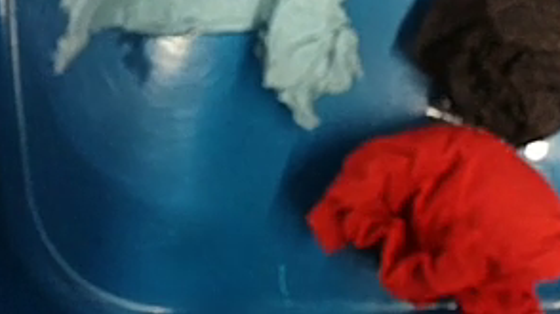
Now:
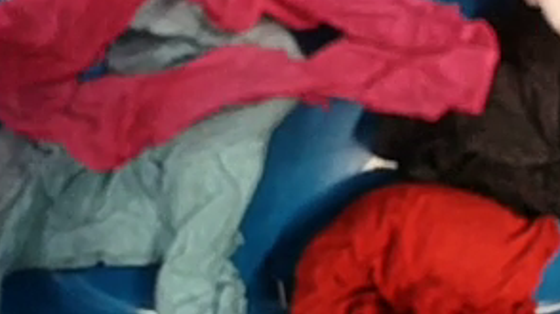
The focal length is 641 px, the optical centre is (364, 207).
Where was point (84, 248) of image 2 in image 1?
moved
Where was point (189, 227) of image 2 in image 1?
moved
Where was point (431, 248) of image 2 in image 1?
moved
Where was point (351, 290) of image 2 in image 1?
moved
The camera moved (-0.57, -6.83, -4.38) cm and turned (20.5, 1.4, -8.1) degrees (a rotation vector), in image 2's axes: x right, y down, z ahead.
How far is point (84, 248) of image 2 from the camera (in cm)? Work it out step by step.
Same point in image 1: it moved, so can't triangulate
Depth by eye ≈ 8.0 cm
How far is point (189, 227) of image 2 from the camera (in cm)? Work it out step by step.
Same point in image 1: it moved, so can't triangulate
Depth by eye ≈ 7.7 cm
